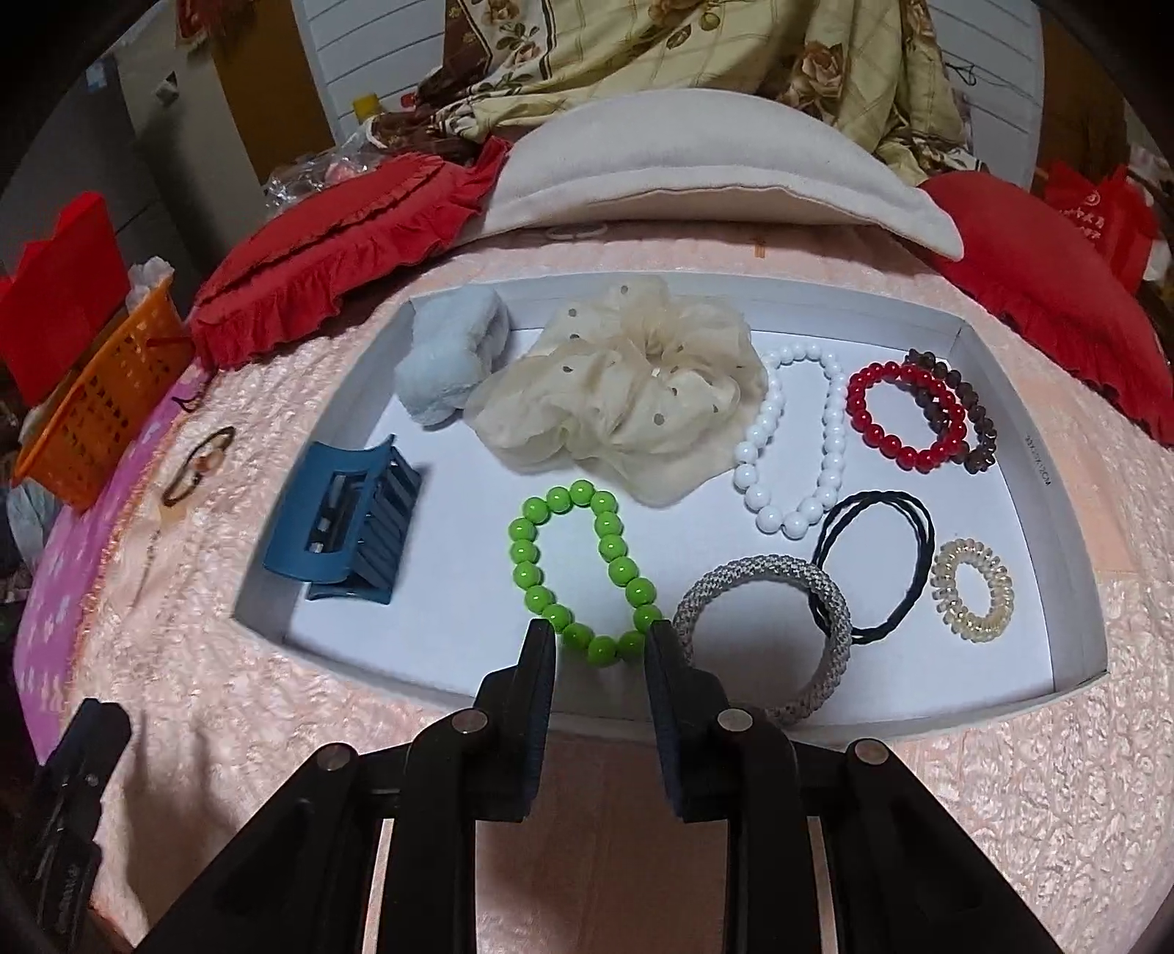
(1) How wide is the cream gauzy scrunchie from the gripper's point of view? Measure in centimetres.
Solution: The cream gauzy scrunchie has a width of 10.2 cm.
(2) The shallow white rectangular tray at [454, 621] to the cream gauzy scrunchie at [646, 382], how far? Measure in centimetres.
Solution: The distance separating the shallow white rectangular tray at [454, 621] and the cream gauzy scrunchie at [646, 382] is roughly 11.6 cm.
